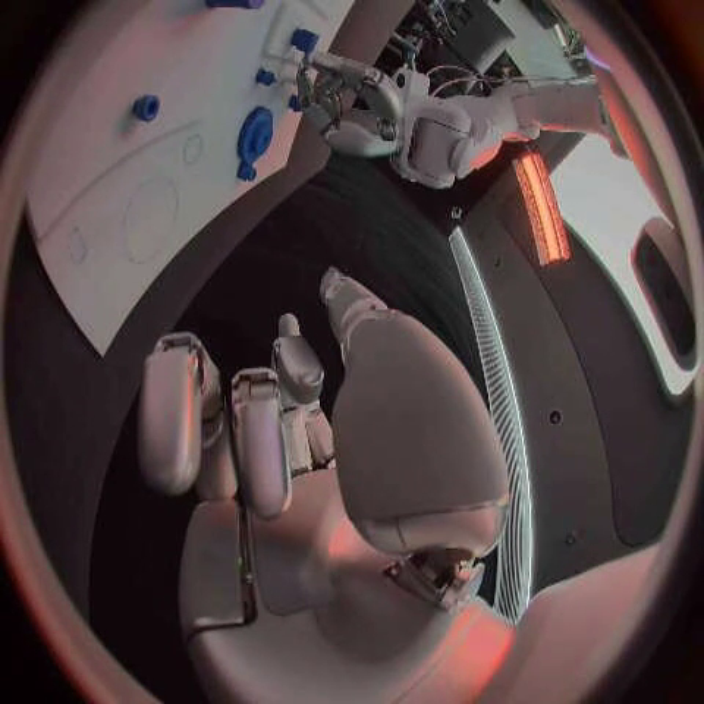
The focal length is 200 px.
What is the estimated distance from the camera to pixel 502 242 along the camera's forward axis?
160.1cm

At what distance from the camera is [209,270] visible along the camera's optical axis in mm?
270

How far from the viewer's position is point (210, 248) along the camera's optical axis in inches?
9.59

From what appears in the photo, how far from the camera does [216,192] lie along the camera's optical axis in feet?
0.592

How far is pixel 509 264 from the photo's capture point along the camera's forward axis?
1.471 meters

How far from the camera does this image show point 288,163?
34.0cm

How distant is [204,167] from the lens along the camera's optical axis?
0.138 m

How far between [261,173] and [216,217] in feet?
0.343

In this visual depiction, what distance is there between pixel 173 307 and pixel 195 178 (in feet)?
0.469

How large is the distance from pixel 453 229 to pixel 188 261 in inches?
122.70

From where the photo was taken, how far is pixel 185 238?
0.547 ft

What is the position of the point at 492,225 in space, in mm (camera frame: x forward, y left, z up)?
(1788, -1719, 1203)

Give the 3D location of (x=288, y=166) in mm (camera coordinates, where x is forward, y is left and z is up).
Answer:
(349, 125, 323)

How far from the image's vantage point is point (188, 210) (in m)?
0.150

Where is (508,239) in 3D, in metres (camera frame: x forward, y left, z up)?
(1.522, -1.672, 0.933)
